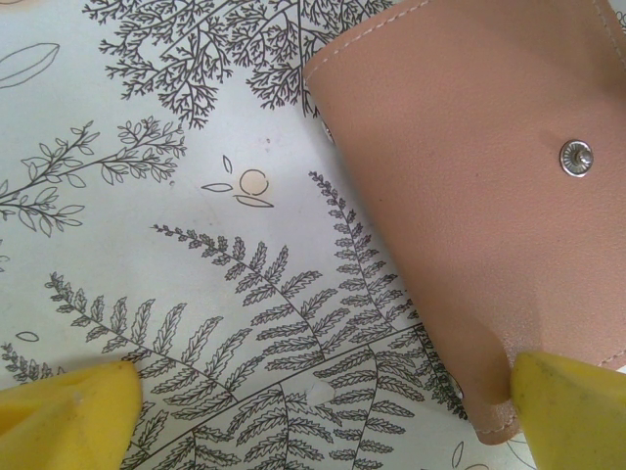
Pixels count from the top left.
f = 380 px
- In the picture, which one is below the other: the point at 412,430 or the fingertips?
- The point at 412,430 appears below the fingertips in the picture.
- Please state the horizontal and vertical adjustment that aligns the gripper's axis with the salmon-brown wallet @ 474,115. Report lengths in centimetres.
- In gripper coordinates, pointing the fingers straight at the salmon-brown wallet @ 474,115 calls for a shift of 3.7 cm right and 5.8 cm up.
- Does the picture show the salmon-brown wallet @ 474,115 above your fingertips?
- Yes.
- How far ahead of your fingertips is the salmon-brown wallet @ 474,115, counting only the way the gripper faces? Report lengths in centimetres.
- Only counting the approach direction, the salmon-brown wallet @ 474,115 is forward of the fingertip plane by 2.7 cm.
